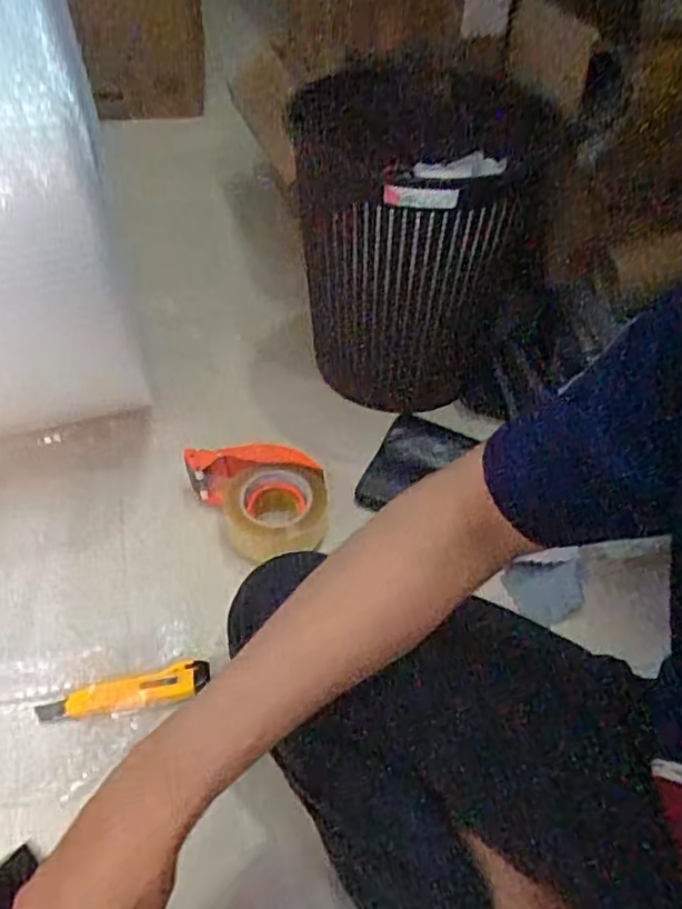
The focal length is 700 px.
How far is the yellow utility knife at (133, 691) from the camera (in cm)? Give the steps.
Edges: (37, 718), (210, 673)
Real size across the line of sight ~ 18.1 cm
Size in the image = sqrt((210 - 37)**2 + (718 - 673)**2) = 179 px
Depth = focal length * real size / size in the image = 700 * 18.1 / 179 = 70.8 cm
